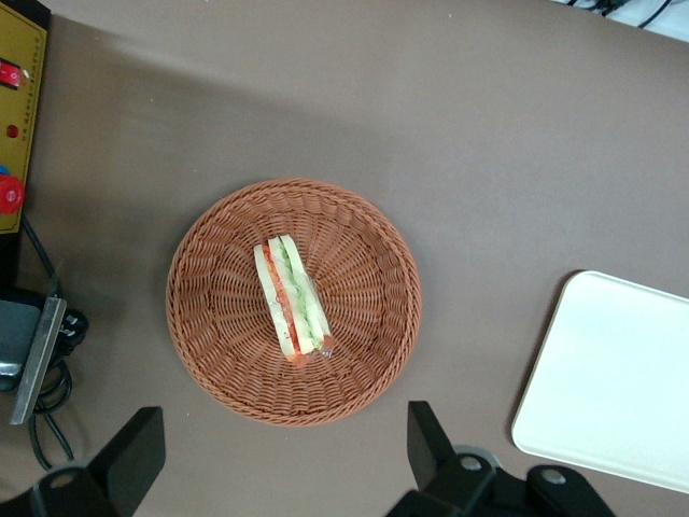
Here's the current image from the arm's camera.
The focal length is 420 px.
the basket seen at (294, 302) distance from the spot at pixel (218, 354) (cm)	14.9
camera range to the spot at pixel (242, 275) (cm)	51.2
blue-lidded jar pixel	not in this picture
